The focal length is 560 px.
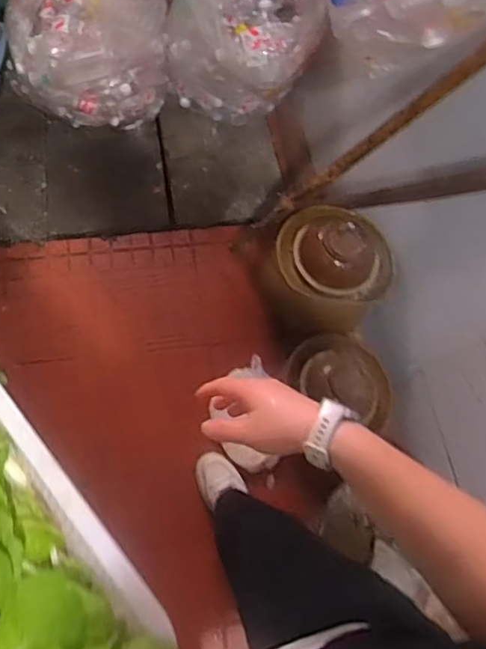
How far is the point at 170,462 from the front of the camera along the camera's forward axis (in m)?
1.513

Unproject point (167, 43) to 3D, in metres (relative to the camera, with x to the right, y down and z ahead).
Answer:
(-0.234, -0.887, 1.637)

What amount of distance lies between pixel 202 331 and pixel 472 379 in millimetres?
683

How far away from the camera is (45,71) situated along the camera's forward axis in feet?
4.647

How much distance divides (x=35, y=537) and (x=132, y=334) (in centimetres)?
105.0

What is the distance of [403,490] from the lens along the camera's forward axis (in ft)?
1.559

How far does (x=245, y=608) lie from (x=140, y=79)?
1.394 meters

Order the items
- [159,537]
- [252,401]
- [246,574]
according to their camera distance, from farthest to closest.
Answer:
[159,537] → [246,574] → [252,401]

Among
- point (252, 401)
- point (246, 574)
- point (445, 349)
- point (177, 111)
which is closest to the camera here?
point (252, 401)

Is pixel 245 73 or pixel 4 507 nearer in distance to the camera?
pixel 4 507

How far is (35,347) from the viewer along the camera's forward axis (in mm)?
1529

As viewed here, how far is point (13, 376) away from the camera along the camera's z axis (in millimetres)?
1488

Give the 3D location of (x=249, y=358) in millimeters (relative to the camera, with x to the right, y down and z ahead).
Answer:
(8, 83, 1592)

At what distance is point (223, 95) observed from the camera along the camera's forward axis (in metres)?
1.729

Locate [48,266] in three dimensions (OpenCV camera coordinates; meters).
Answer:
(-0.577, -0.170, 1.598)

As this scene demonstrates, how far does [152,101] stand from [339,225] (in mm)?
788

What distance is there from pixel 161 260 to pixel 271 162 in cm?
60.2

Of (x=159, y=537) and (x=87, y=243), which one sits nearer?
(x=159, y=537)

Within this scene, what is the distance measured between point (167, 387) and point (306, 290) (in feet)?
1.525

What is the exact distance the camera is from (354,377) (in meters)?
1.344

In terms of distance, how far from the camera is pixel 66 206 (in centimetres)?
166.5

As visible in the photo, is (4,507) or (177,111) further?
(177,111)

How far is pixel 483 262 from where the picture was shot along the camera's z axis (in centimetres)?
110.9
